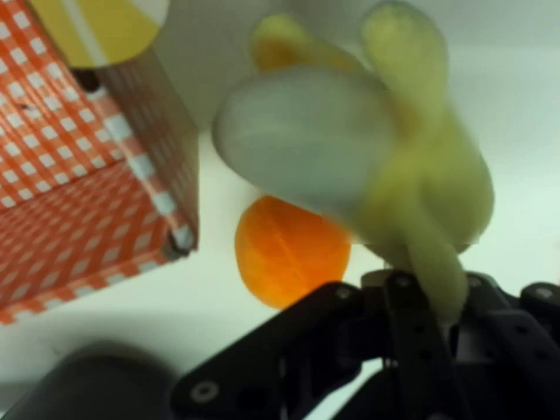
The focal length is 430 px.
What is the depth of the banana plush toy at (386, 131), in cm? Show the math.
Physical size ≈ 6.1 cm
Edge pixels: (325, 216), (446, 48)
Apparent size = √((446 − 325)² + (216 − 48)²) = 207 px
Depth = focal length × physical size ÷ apparent size = 430 × 6.1 ÷ 207 = 12.7 cm
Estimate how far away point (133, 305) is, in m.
0.241
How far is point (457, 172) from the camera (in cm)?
13.4
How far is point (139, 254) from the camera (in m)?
0.117
